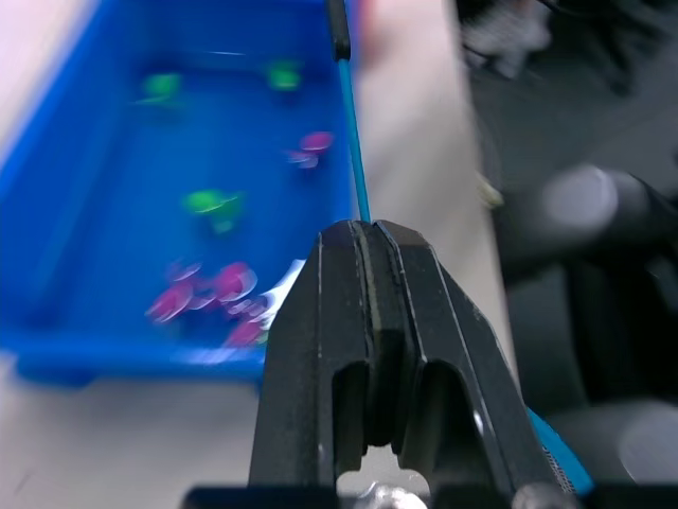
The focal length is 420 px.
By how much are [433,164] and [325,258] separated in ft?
0.928

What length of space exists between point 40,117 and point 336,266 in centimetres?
24.7

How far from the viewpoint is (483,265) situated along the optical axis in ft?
0.946

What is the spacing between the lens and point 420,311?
6.2cm

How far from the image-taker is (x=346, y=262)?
0.227 ft

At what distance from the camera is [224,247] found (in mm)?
255

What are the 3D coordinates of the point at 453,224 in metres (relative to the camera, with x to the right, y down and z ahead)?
(0.085, -0.020, 0.305)

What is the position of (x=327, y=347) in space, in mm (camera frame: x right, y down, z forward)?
(-1, 13, 57)

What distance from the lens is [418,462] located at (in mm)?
66

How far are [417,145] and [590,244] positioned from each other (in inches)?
9.57

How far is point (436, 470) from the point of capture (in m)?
0.062

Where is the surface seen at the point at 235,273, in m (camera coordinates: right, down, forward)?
(-0.059, 0.012, 0.241)

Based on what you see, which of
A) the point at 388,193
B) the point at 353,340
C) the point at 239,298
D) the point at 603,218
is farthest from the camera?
the point at 603,218

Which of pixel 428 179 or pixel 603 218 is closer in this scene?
pixel 428 179

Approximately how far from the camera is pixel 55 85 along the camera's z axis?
24.3 cm

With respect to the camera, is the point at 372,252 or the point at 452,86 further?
the point at 452,86

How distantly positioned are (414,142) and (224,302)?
0.204 meters

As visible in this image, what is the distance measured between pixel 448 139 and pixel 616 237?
227 millimetres

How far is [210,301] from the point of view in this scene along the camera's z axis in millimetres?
232

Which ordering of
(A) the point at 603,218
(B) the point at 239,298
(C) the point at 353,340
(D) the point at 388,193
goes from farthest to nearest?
(A) the point at 603,218 → (D) the point at 388,193 → (B) the point at 239,298 → (C) the point at 353,340

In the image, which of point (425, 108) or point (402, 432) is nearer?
point (402, 432)

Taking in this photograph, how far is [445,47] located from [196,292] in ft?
1.147

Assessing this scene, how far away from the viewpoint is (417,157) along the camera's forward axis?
1.095 ft
